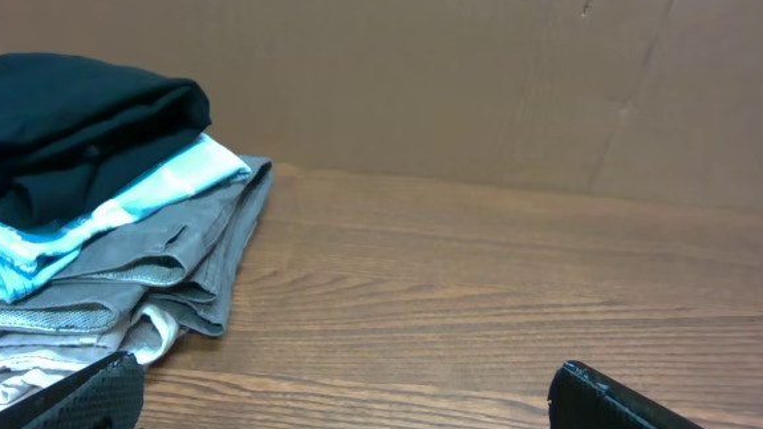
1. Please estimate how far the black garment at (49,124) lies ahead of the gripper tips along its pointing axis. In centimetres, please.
approximately 21.0 cm
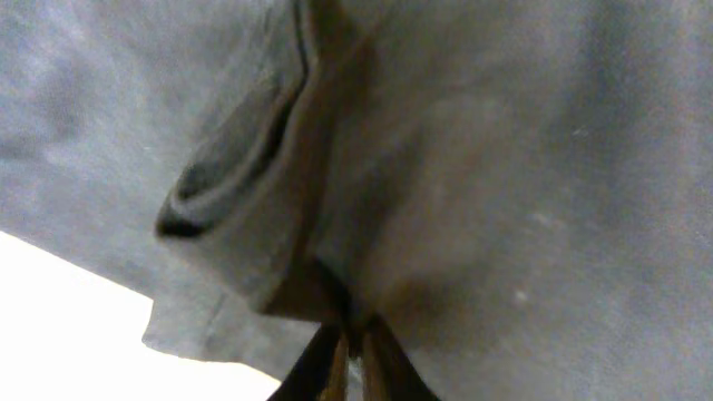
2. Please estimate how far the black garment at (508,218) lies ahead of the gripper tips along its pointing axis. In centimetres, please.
approximately 1.0 cm
